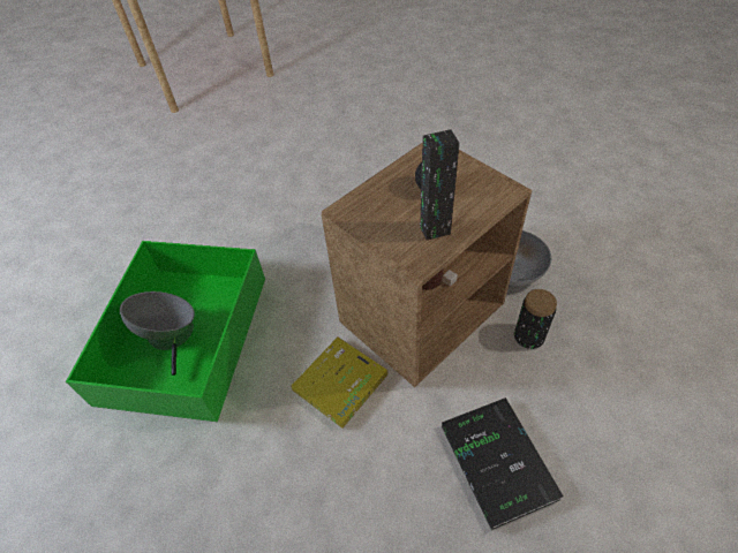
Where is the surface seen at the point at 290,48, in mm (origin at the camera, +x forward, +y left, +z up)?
(2153, 316, 911)

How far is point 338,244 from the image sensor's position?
1055 mm

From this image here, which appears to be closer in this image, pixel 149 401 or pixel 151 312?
pixel 149 401

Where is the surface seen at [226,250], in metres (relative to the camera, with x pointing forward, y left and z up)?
(1.340, 0.355, 0.065)

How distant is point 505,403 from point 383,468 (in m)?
0.29

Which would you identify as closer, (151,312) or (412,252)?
(412,252)

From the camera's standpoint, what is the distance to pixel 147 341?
4.310 ft

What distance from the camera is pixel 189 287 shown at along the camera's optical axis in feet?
4.63

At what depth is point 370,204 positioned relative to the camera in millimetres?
1038

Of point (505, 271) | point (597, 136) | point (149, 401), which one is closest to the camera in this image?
point (149, 401)

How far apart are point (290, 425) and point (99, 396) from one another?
0.41 metres

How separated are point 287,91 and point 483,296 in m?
1.12

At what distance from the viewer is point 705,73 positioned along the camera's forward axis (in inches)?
74.76

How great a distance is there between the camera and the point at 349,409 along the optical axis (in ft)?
3.78

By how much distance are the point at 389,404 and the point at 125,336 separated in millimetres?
669

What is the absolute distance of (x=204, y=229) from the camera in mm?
1546

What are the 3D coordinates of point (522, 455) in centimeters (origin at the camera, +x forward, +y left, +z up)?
(107.3, -30.7, -35.7)

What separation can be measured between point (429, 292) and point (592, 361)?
0.42m

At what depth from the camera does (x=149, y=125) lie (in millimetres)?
1880

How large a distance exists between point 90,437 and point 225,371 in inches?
12.56

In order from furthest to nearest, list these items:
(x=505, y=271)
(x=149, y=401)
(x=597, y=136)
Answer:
(x=597, y=136) > (x=505, y=271) > (x=149, y=401)

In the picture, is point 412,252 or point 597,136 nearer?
point 412,252

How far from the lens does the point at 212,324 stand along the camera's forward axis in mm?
1335
